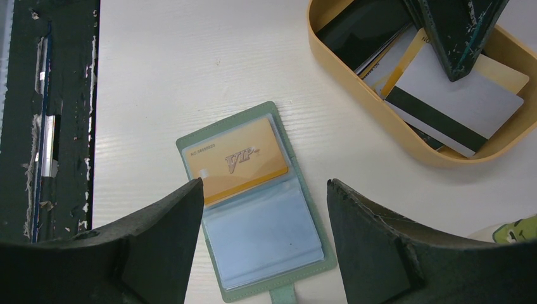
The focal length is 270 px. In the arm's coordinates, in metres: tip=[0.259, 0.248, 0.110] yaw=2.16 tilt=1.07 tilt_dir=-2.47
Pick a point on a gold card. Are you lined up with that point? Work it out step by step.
Gold card: pixel (237, 159)
Where the gripper would land if lowered straight down: (281, 191)
Gap right in the image ≈ -0.040 m
Gap up in the image ≈ 0.029 m
Image right, in the arm's axes = (cos(yaw), sin(yaw)) = (cos(2.16), sin(2.16)) = (-0.556, 0.831)
Image up, in the arm's axes = (-sin(yaw), cos(yaw)) = (-0.831, -0.556)
Move = gap right * image right + gap up * image up = -0.040 * (-0.556, 0.831) + 0.029 * (-0.831, -0.556) = (-0.002, -0.049) m
Goal = tip + move = (0.259, 0.248) + (-0.002, -0.049) = (0.257, 0.199) m
Length of the move = sqrt((-0.002)^2 + (-0.049)^2) = 0.049 m
Lined up (within 0.02 m)? 0.049 >= 0.02, so no
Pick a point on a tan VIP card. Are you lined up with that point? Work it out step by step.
Tan VIP card: pixel (500, 74)
Where the gripper would land if lowered straight down: (281, 191)
Gap right in the image ≈ 0.169 m
Gap up in the image ≈ 0.085 m
Image right, in the arm's axes = (cos(yaw), sin(yaw)) = (cos(2.16), sin(2.16)) = (-0.556, 0.831)
Image up, in the arm's axes = (-sin(yaw), cos(yaw)) = (-0.831, -0.556)
Move = gap right * image right + gap up * image up = 0.169 * (-0.556, 0.831) + 0.085 * (-0.831, -0.556) = (-0.165, 0.093) m
Goal = tip + move = (0.259, 0.248) + (-0.165, 0.093) = (0.094, 0.341) m
Length of the move = sqrt((-0.165)^2 + 0.093^2) = 0.189 m
Lined up (within 0.02 m)? 0.189 >= 0.02, so no
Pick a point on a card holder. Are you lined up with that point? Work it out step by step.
Card holder: pixel (269, 246)
Where the gripper would land if lowered straight down: (281, 191)
Gap right in the image ≈ -0.010 m
Gap up in the image ≈ -0.047 m
Image right, in the arm's axes = (cos(yaw), sin(yaw)) = (cos(2.16), sin(2.16)) = (-0.556, 0.831)
Image up, in the arm's axes = (-sin(yaw), cos(yaw)) = (-0.831, -0.556)
Move = gap right * image right + gap up * image up = -0.010 * (-0.556, 0.831) + (-0.047) * (-0.831, -0.556) = (0.045, 0.018) m
Goal = tip + move = (0.259, 0.248) + (0.045, 0.018) = (0.304, 0.266) m
Length of the move = sqrt(0.045^2 + 0.018^2) = 0.048 m
Lined up (within 0.02 m)? 0.048 >= 0.02, so no
